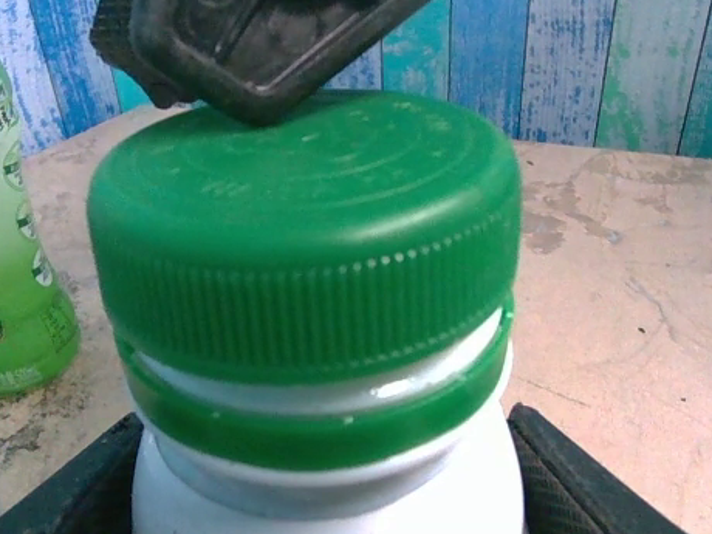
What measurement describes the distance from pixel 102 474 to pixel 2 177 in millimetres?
248

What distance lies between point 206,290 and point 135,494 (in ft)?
0.139

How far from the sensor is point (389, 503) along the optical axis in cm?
6.8

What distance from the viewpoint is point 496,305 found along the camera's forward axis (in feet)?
0.211

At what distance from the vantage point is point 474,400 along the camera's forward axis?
6.7 centimetres

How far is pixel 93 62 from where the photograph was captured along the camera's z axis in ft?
2.329

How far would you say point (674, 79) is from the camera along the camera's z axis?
23.65 inches

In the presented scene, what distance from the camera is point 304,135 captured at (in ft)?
0.226

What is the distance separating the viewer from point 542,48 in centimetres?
63.0

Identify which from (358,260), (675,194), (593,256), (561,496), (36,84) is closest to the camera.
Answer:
(358,260)

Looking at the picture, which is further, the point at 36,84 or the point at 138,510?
the point at 36,84

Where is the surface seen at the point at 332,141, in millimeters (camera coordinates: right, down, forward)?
(-3, -14, 67)

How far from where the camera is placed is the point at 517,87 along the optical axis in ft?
2.164

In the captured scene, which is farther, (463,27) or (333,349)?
(463,27)

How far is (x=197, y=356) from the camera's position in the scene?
5.6 centimetres

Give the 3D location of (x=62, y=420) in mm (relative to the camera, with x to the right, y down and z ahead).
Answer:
(-150, 78, 304)

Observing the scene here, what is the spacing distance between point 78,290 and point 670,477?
36.2 cm

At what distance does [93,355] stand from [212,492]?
0.311 metres

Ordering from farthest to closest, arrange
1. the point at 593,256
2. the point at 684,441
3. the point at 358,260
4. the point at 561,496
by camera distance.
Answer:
the point at 593,256, the point at 684,441, the point at 561,496, the point at 358,260

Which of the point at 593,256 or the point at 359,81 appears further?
the point at 359,81

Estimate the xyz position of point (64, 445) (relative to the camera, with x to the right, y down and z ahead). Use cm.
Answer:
(-14.2, 8.7, 29.1)

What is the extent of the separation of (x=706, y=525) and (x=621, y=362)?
9.7cm

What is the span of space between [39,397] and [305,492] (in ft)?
1.007
